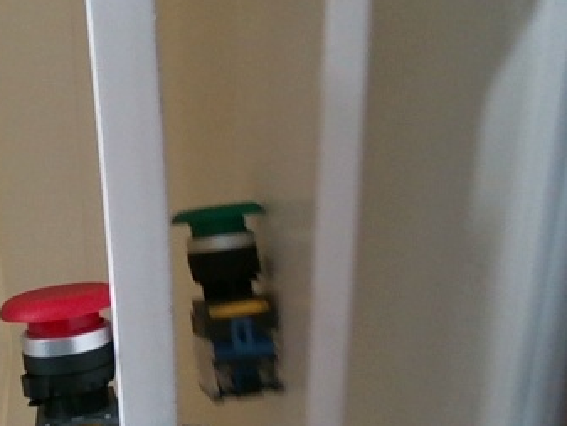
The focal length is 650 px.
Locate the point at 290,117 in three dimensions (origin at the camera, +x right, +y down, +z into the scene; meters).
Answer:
(0.002, -0.032, 0.222)

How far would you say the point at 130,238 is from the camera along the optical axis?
123 millimetres

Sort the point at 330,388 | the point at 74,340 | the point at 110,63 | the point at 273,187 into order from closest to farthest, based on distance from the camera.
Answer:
the point at 110,63 < the point at 74,340 < the point at 330,388 < the point at 273,187

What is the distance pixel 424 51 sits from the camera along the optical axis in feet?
0.887

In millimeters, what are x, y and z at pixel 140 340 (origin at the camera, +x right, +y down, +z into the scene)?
(-29, 26, 129)

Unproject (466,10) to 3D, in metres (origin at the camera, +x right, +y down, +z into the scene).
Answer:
(0.064, -0.071, 0.244)

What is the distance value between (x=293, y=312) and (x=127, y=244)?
115 millimetres

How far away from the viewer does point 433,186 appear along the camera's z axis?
271 millimetres

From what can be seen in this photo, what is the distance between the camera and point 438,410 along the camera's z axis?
27.5 centimetres

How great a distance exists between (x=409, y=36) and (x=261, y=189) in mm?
89

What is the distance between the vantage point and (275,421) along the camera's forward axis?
25.5 centimetres

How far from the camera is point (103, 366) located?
19.2cm

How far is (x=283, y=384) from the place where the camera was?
24.5 centimetres

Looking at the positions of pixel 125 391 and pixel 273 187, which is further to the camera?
pixel 273 187

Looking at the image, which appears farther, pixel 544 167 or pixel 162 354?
pixel 544 167

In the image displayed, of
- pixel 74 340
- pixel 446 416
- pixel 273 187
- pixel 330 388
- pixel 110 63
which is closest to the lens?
pixel 110 63

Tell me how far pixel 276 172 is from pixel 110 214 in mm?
123

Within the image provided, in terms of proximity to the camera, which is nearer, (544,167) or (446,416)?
(544,167)

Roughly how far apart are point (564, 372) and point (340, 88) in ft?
0.428

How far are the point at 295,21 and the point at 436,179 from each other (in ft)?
0.308

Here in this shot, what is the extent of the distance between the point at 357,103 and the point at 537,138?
0.064 m

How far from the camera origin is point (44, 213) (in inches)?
15.18

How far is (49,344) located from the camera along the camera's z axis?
0.186 m
